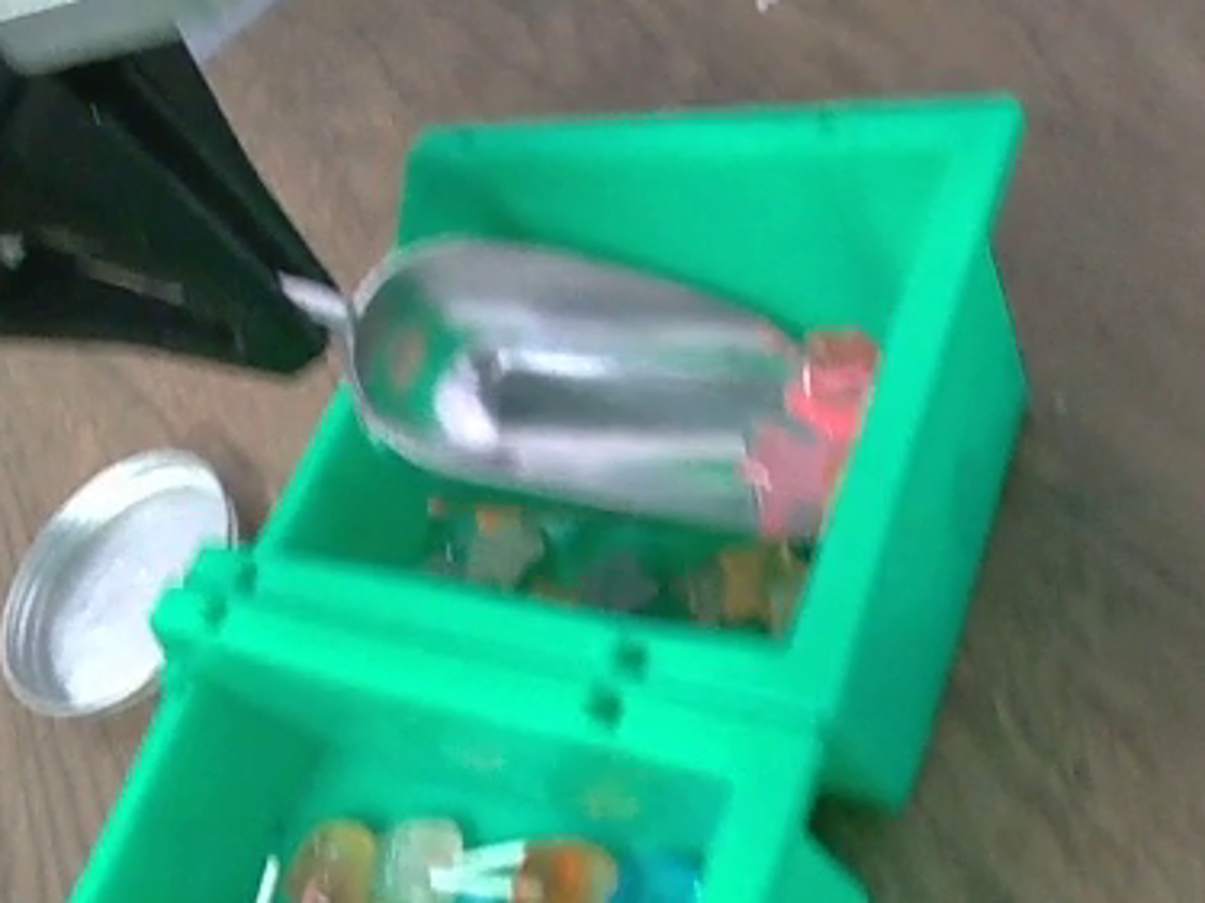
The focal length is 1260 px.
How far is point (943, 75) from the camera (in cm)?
34.3
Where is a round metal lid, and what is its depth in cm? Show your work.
Location: (85, 657)
Endpoints: (37, 712), (183, 455)
Size in pixels = √((183 - 37)² + (712 - 455)²) = 296 px
True size ≈ 8.8 cm
Depth = focal length × true size / size in pixels = 1260 × 8.8 / 296 = 37.5 cm
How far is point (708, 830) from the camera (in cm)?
22.3
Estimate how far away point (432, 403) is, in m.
0.262
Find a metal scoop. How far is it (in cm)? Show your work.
Location: (541, 371)
Endpoints: (336, 329), (770, 420)
Size in pixels = √((770 - 336)² + (420 - 329)²) = 443 px
True size ≈ 9.3 cm
Depth = focal length × true size / size in pixels = 1260 × 9.3 / 443 = 26.5 cm
